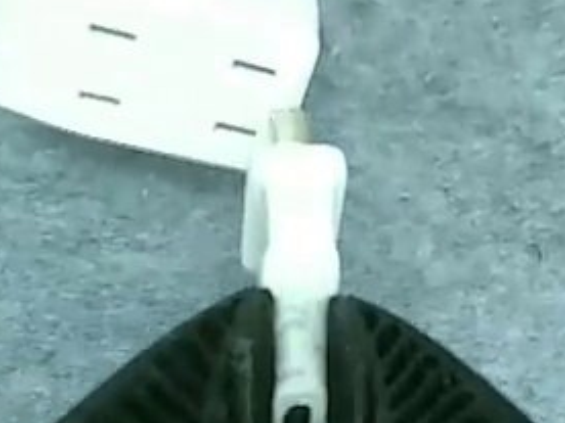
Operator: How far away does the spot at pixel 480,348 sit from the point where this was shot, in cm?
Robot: From the lens, the spot at pixel 480,348 is about 20.3 cm away.
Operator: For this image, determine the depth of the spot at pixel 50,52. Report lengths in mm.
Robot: The range from the camera to the spot at pixel 50,52 is 140 mm.
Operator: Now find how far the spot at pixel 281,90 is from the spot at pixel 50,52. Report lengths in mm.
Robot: Measured in 3D, the distance from the spot at pixel 50,52 to the spot at pixel 281,90 is 35 mm.
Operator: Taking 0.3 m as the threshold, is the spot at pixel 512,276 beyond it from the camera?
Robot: Nope.
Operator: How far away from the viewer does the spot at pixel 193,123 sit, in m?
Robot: In this image, the depth of the spot at pixel 193,123 is roughly 0.145 m.
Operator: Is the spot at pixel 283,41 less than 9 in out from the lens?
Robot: Yep.
